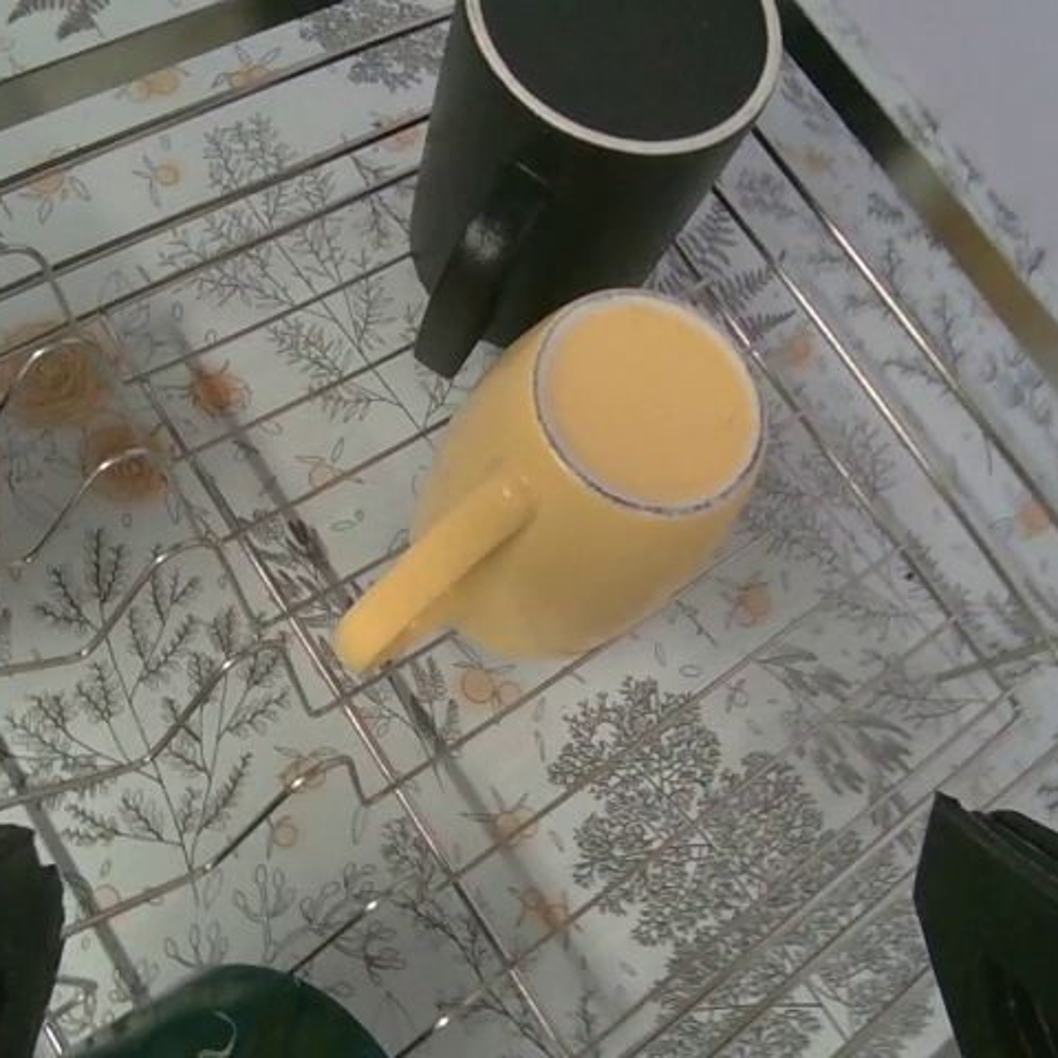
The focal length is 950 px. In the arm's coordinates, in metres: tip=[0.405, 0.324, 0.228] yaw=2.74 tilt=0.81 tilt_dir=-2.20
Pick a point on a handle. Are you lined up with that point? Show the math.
Handle: at (378, 629)
Spot straight below the gripper: (359, 874)
Error right in the picture ~ -0.003 m
Error up in the picture ~ 0.058 m
Picture right, in the arm's axes = (cos(yaw), sin(yaw)) = (cos(2.74), sin(2.74)) = (-0.920, 0.391)
Picture up, in the arm's axes = (-sin(yaw), cos(yaw)) = (-0.391, -0.920)
Move = error right * picture right + error up * picture up = -0.003 * (-0.920, 0.391) + 0.058 * (-0.391, -0.920) = (-0.020, -0.055) m
Goal = tip + move = (0.405, 0.324) + (-0.020, -0.055) = (0.385, 0.269) m
Distance to move = sqrt((-0.020)**2 + (-0.055)**2) = 0.059 m
Lined up (within 0.02 m)? 0.059 >= 0.02, so no
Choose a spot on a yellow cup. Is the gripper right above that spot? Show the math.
Yellow cup: at (598, 457)
Spot straight below the gripper: (359, 874)
Error right in the picture ~ 0.038 m
Error up in the picture ~ 0.086 m
Picture right, in the arm's axes = (cos(yaw), sin(yaw)) = (cos(2.74), sin(2.74)) = (-0.920, 0.391)
Picture up, in the arm's axes = (-sin(yaw), cos(yaw)) = (-0.391, -0.920)
Move = error right * picture right + error up * picture up = 0.038 * (-0.920, 0.391) + 0.086 * (-0.391, -0.920) = (-0.069, -0.064) m
Goal = tip + move = (0.405, 0.324) + (-0.069, -0.064) = (0.336, 0.260) m
Distance to move = sqrt((-0.069)**2 + (-0.064)**2) = 0.094 m
Lined up (within 0.02 m)? 0.094 >= 0.02, so no
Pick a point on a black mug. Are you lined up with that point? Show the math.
Black mug: at (605, 93)
Spot straight below the gripper: (359, 874)
Error right in the picture ~ 0.040 m
Error up in the picture ~ 0.176 m
Picture right, in the arm's axes = (cos(yaw), sin(yaw)) = (cos(2.74), sin(2.74)) = (-0.920, 0.391)
Picture up, in the arm's axes = (-sin(yaw), cos(yaw)) = (-0.391, -0.920)
Move = error right * picture right + error up * picture up = 0.040 * (-0.920, 0.391) + 0.176 * (-0.391, -0.920) = (-0.106, -0.146) m
Goal = tip + move = (0.405, 0.324) + (-0.106, -0.146) = (0.299, 0.178) m
Distance to move = sqrt((-0.106)**2 + (-0.146)**2) = 0.180 m
Lined up (within 0.02 m)? 0.180 >= 0.02, so no
